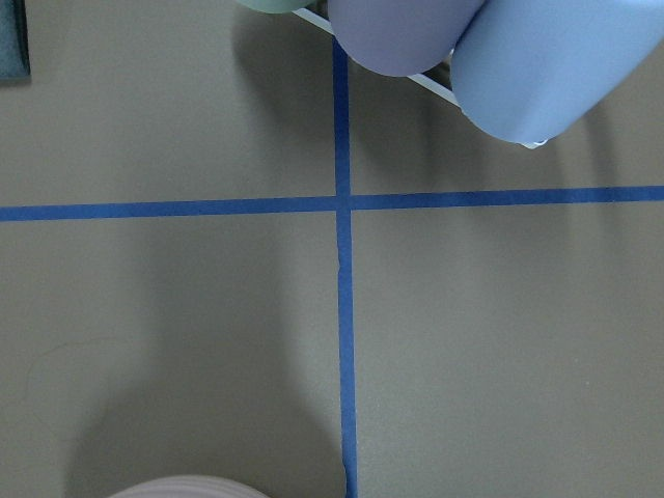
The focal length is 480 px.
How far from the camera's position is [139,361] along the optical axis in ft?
1.101

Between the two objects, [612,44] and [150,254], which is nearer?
[612,44]

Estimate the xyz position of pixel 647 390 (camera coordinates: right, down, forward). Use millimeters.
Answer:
(213, 97, 323)

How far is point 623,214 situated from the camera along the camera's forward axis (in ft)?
1.050

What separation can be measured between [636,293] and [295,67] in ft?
0.904

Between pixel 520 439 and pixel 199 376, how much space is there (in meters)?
0.225

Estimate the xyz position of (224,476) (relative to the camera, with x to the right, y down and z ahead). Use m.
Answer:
(-0.076, 0.160, 0.335)

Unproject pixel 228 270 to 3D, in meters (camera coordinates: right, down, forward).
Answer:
(-0.072, 0.016, 0.332)

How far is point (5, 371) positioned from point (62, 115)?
7.31 inches

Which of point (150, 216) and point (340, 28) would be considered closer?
point (340, 28)

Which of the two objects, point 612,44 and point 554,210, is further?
point 554,210

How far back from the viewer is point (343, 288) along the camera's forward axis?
0.329 metres

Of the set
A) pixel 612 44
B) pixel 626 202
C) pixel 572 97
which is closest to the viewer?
pixel 612 44

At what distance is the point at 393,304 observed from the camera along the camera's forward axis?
0.328m

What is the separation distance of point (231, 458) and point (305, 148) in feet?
0.724

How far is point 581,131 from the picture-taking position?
12.58 inches

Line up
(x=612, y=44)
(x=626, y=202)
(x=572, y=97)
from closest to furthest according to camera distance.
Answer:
(x=612, y=44) < (x=572, y=97) < (x=626, y=202)

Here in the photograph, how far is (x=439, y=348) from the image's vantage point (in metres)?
0.328

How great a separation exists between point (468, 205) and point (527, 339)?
9.9cm

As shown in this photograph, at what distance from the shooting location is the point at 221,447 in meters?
0.335

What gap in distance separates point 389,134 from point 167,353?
0.215 m

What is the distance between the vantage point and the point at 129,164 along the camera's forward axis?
0.332 meters

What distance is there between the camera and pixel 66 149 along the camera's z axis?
1.092ft
